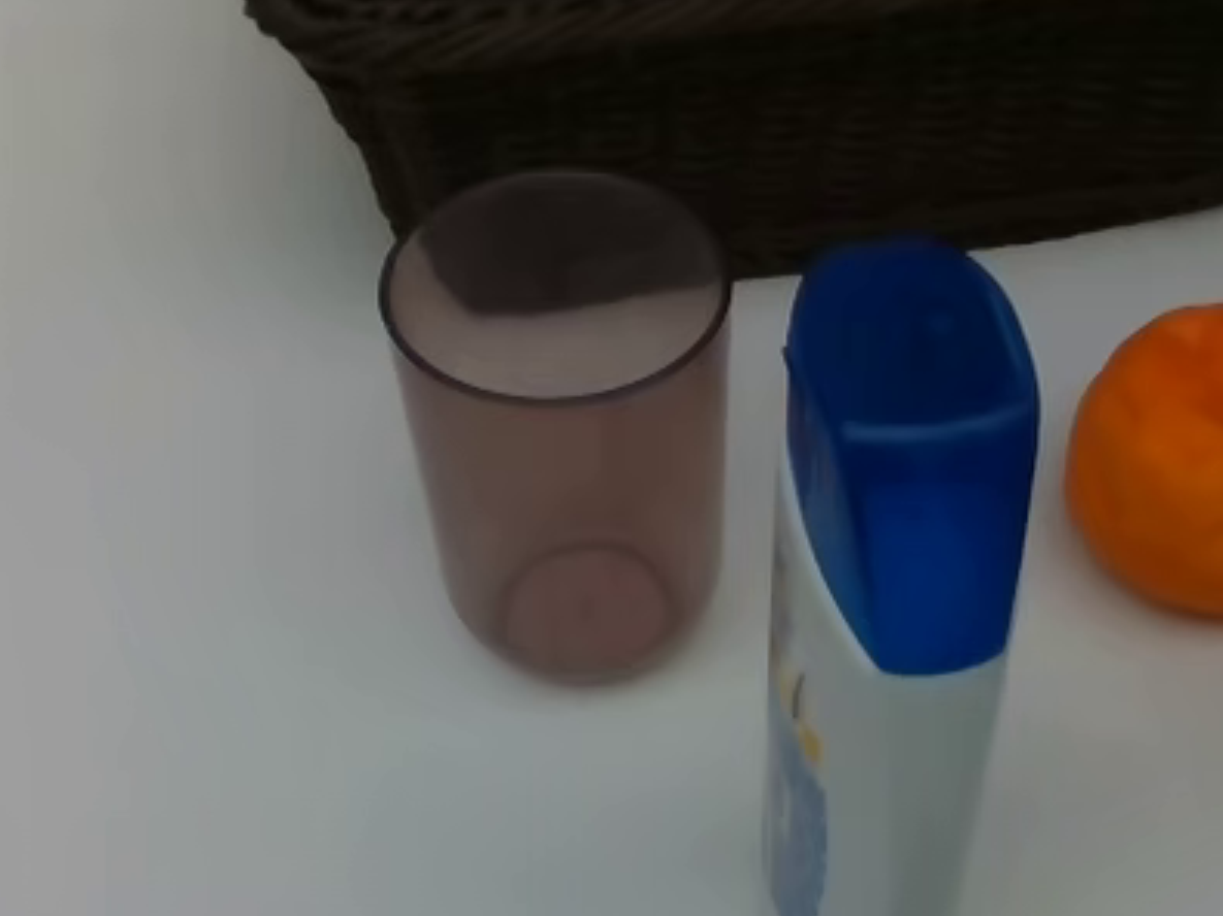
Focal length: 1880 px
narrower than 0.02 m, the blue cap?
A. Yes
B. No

B

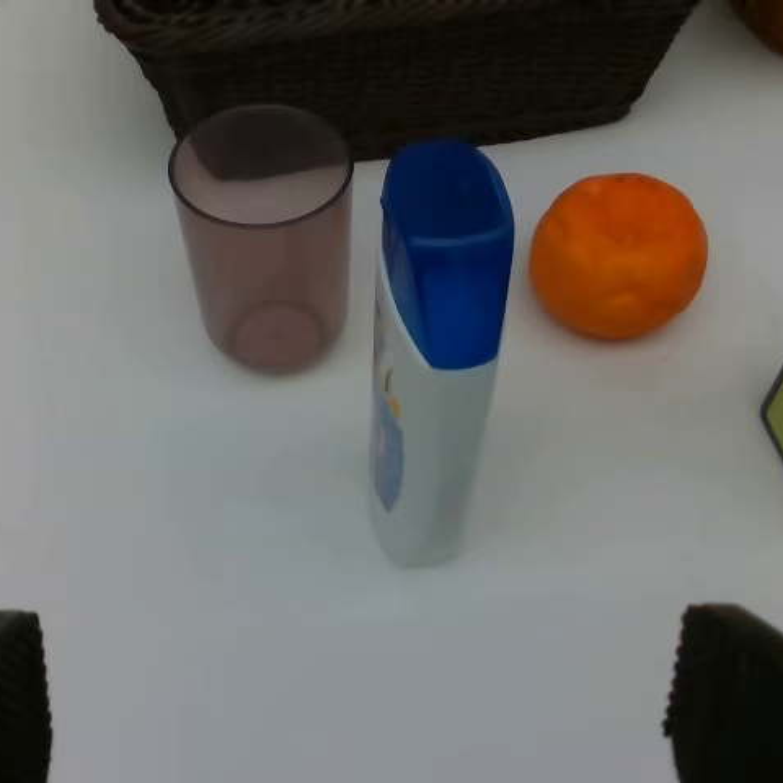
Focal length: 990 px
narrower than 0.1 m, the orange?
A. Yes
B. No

A

